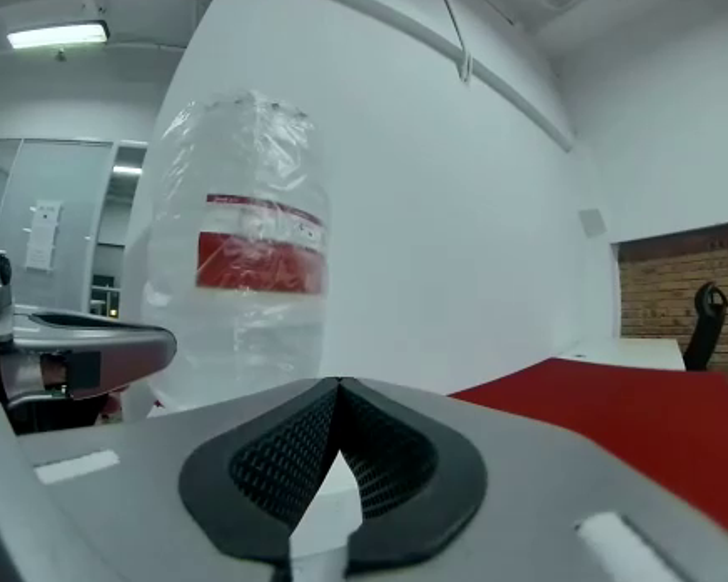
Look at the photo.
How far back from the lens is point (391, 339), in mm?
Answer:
635 millimeters
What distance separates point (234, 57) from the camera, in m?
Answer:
0.403 meters
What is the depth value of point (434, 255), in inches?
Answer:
27.3 inches
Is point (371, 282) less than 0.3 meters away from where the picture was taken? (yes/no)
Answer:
No
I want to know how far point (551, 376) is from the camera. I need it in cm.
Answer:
83.4 centimeters
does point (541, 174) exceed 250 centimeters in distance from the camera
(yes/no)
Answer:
No
